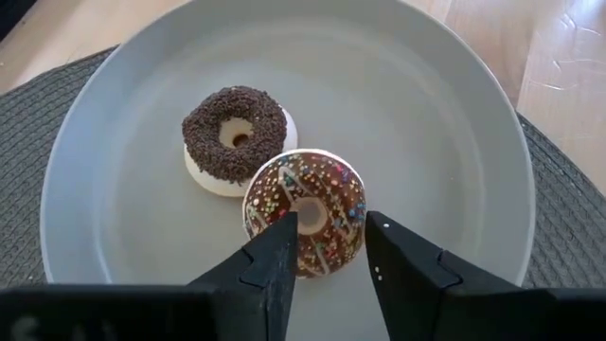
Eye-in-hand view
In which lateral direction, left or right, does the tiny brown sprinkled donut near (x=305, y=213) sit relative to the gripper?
left
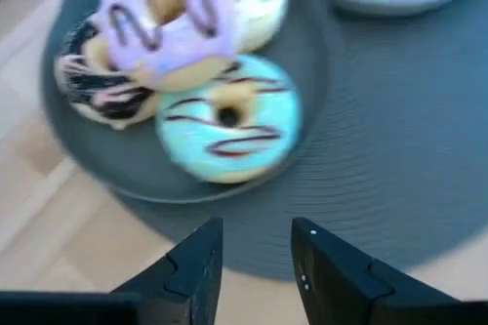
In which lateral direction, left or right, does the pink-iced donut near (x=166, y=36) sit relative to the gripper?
left
